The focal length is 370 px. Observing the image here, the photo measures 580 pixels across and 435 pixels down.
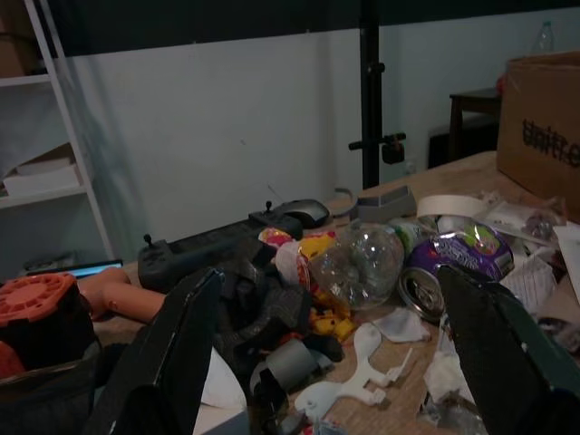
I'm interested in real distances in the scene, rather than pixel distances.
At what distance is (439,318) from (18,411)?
0.28 meters

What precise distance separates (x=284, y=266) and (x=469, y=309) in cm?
25.4

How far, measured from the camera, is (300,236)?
451mm

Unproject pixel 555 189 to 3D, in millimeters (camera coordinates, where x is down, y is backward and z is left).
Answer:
(-33, -470, -333)

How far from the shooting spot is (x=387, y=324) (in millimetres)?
317

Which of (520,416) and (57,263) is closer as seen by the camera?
(520,416)

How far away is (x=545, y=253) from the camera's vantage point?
0.29 meters

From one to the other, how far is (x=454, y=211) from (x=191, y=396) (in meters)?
0.38

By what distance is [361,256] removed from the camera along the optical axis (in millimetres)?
292

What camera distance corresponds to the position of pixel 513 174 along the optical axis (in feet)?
1.92

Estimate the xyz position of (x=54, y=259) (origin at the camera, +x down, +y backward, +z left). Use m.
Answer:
(0.136, -1.133, 0.748)

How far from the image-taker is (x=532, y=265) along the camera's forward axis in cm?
28.8

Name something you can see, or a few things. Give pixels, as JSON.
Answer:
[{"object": "crushed purple can", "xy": [459, 264]}, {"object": "clear plastic bottle", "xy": [362, 264]}]

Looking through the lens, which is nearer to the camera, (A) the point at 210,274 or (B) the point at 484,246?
(A) the point at 210,274

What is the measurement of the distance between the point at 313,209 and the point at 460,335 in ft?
1.31

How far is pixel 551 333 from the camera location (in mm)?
256

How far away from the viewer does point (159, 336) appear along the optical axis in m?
0.07

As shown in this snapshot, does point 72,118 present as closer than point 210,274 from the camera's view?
No
